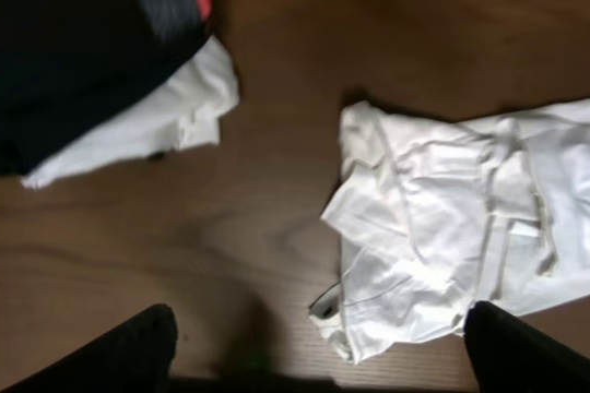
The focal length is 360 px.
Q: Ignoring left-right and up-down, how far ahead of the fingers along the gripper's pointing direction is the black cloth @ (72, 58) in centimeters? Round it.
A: Along where the gripper points, the separation between its tips and the black cloth @ (72, 58) is 18 centimeters.
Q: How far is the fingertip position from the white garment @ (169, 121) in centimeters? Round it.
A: Right now, the white garment @ (169, 121) is 25 centimeters from the gripper tips.
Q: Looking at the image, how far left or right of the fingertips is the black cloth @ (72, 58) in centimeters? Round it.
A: Compared with the fingertips, the black cloth @ (72, 58) sits off to the side by 16 centimeters left.
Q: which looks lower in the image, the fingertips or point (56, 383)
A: Point (56, 383) is lower in the image.
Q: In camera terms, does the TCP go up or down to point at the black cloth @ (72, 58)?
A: As shown by the wrist cam, the gripper reaches the black cloth @ (72, 58) in aim by moving up.
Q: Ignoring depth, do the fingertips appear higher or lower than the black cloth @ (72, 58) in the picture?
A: In the picture, the fingertips appear lower than the black cloth @ (72, 58).
